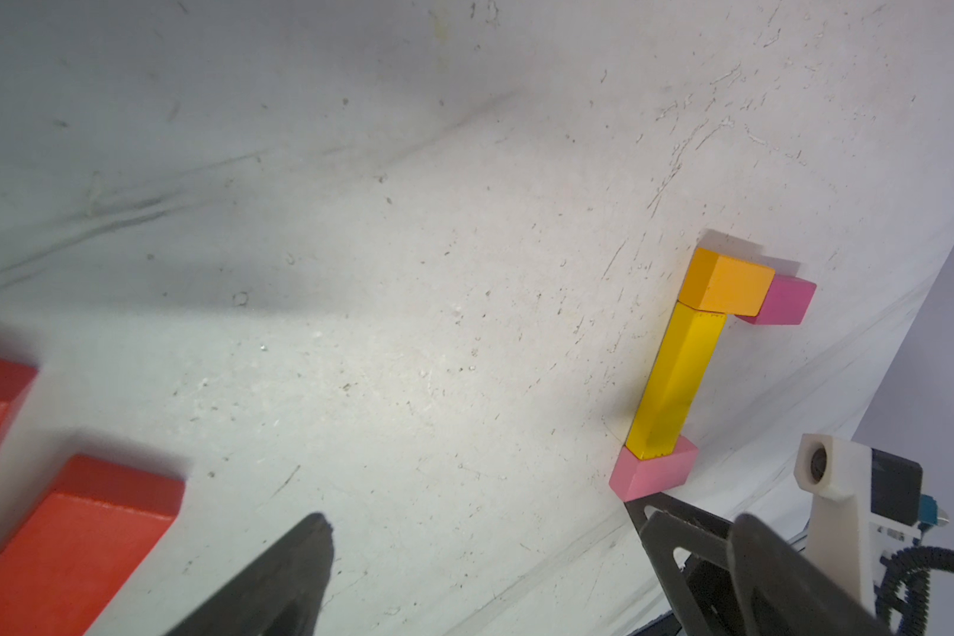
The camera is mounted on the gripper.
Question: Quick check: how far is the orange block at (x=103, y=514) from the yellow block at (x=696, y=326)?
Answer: 23.6 centimetres

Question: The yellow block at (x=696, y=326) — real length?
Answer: 9.0 centimetres

